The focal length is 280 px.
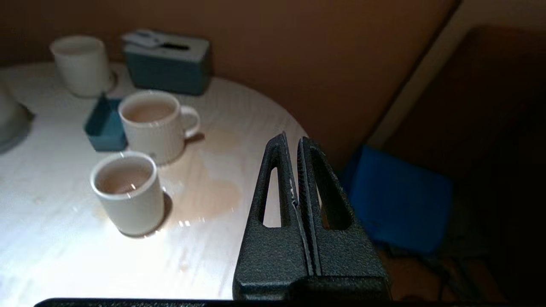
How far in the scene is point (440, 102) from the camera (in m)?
0.667

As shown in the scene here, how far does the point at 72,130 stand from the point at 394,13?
0.686 meters

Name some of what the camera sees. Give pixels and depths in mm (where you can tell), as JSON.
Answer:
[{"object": "cup", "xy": [149, 123]}, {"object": "puddle", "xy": [204, 187], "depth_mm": 458}]

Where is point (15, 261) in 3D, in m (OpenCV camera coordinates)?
(-0.326, 0.135, 0.343)

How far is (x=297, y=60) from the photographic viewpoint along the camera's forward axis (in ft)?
2.211

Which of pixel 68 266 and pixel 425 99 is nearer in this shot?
pixel 68 266

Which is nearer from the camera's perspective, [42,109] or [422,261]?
[42,109]

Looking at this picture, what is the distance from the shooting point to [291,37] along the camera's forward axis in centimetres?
63.2

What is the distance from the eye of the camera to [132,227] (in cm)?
36.6

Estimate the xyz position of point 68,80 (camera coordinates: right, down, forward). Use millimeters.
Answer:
(-419, -152, 553)

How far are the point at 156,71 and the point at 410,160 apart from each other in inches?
28.62

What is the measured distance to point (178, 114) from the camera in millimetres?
447

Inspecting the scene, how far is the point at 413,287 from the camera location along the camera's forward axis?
646 mm

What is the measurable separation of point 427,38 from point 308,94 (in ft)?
0.987

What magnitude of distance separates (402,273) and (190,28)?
772 mm

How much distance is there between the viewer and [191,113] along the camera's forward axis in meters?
0.483

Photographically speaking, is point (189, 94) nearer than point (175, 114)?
No

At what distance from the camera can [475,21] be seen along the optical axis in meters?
0.552
